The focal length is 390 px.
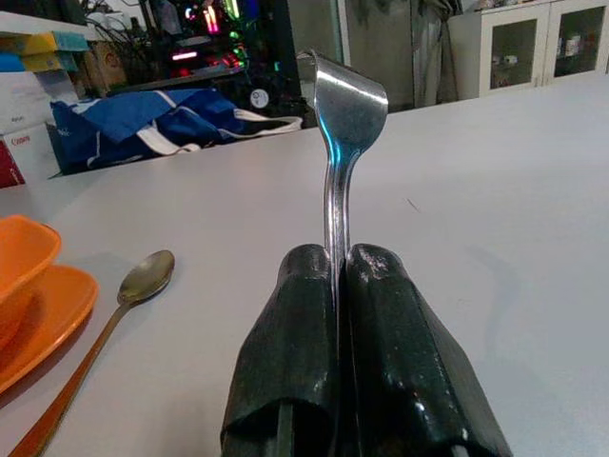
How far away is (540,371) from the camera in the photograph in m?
0.184

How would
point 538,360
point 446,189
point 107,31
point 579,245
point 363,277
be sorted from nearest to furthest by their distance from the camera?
point 363,277 → point 538,360 → point 579,245 → point 446,189 → point 107,31

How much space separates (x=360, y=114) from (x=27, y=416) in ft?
0.772

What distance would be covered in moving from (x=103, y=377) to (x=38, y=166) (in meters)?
0.743

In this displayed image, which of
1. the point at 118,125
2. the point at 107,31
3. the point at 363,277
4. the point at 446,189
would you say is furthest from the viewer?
the point at 107,31

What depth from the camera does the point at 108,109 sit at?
0.798 m

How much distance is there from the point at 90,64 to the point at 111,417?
3.694ft

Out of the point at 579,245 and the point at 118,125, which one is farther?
the point at 118,125

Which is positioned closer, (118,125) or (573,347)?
(573,347)

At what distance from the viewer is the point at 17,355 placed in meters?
0.250

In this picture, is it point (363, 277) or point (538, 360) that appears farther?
point (538, 360)

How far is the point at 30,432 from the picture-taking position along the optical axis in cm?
19.8

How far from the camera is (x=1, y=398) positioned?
0.226m

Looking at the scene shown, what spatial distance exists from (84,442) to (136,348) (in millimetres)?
63

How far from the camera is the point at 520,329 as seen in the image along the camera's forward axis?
0.209 meters

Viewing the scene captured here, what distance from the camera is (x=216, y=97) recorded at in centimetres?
89.8

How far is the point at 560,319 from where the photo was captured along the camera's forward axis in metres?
0.212

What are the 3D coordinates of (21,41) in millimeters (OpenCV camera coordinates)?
(-595, -386, 799)

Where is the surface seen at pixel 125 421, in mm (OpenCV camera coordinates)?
(-93, 99, 196)

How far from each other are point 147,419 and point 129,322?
0.312 feet

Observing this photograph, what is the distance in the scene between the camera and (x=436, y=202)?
0.371 metres

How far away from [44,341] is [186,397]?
12.4 cm

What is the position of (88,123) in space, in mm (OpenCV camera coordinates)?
(-451, -214, 790)
